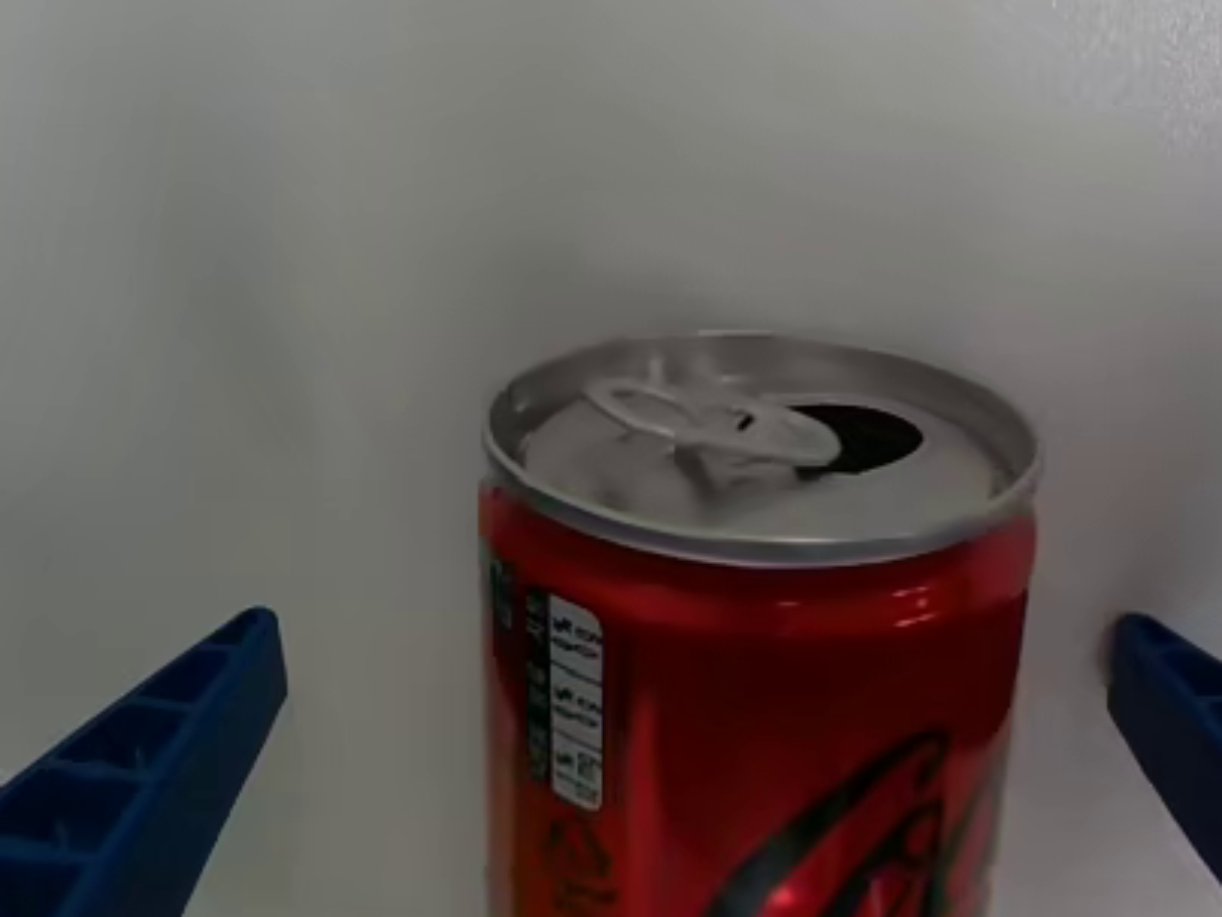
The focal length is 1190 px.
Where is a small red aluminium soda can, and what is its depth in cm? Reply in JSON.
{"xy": [757, 773], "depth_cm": 9.3}
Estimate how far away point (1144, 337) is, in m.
0.130
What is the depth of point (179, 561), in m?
0.163
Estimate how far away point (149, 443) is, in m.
0.159
